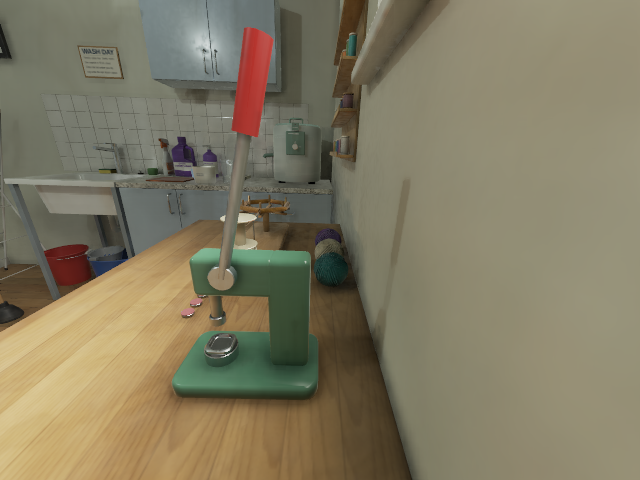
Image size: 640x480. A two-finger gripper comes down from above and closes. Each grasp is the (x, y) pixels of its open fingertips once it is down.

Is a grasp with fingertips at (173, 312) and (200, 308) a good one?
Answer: No

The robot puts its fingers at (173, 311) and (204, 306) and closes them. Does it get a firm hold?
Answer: No

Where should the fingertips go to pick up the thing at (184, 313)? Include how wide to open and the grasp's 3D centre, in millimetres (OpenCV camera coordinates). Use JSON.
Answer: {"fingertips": [[173, 319], [201, 311]], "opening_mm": 49, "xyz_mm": [-262, 149, 485]}

